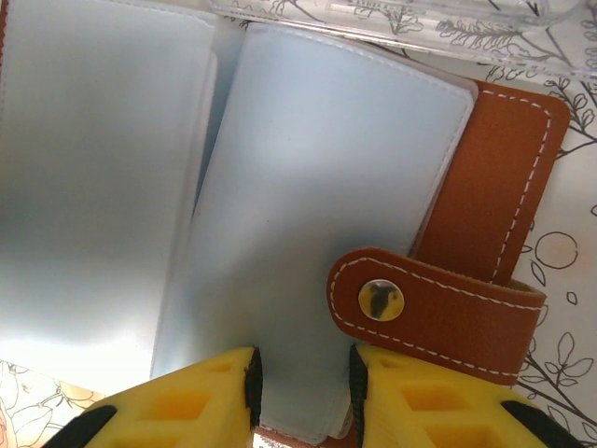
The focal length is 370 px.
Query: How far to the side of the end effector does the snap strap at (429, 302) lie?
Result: 1.0in right
